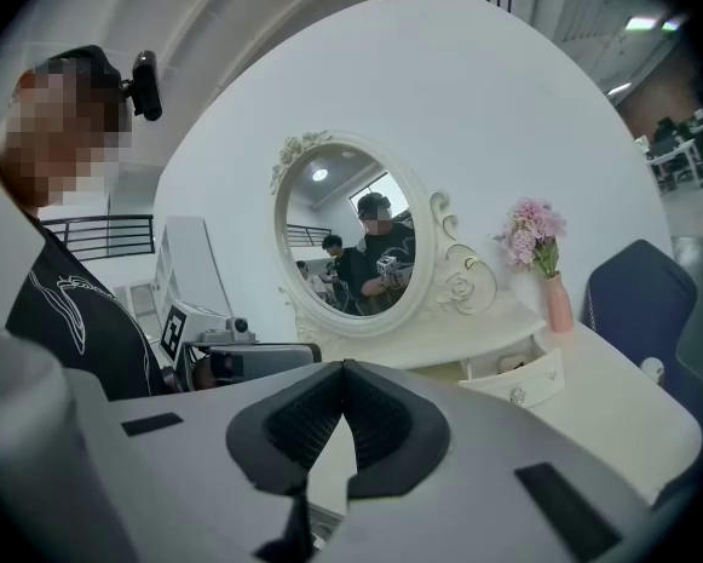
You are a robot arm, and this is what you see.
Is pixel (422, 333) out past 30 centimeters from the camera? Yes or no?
yes

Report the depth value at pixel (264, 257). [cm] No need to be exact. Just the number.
74

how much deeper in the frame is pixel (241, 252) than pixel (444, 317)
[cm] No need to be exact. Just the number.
38

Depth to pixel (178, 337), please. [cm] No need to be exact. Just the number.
14

